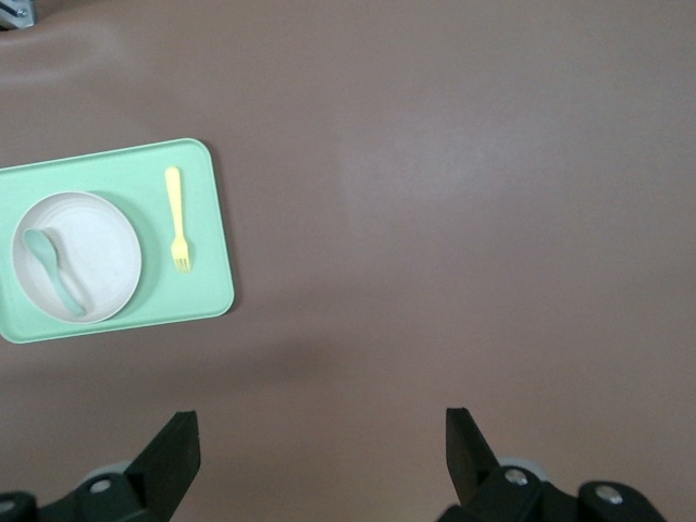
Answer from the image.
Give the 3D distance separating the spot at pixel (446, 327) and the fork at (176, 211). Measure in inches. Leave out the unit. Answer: 17.1
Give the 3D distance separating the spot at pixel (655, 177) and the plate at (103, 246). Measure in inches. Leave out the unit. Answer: 31.9
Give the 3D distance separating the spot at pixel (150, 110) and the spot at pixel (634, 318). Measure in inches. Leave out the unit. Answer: 30.4
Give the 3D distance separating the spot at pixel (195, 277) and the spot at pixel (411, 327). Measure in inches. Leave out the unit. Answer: 13.1
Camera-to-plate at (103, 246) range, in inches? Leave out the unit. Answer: 24.8
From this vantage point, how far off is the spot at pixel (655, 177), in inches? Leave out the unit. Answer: 23.2
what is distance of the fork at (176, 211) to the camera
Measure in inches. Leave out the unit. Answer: 24.5
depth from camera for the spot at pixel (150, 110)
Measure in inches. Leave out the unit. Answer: 24.2
